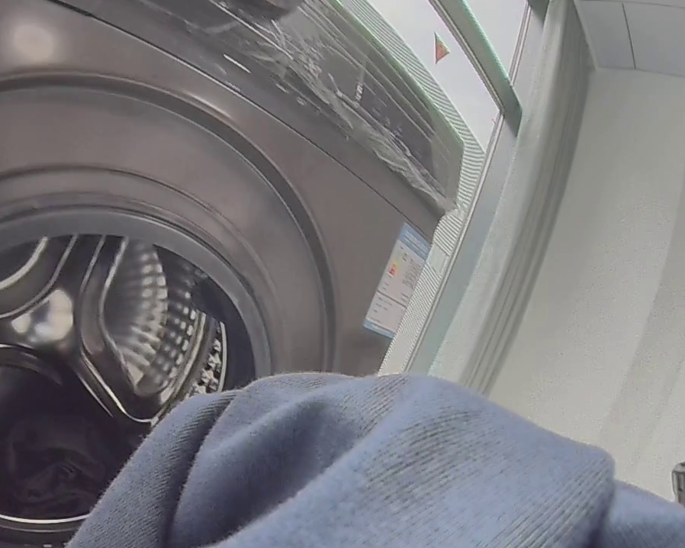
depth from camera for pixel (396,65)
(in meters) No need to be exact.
0.36 m

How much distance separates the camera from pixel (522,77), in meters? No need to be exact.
2.22 m

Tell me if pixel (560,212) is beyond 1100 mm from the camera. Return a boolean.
true

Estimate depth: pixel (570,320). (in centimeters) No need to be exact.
229 cm

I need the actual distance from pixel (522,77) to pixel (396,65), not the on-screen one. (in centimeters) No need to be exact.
230 cm

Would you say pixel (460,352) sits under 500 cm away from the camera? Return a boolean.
true

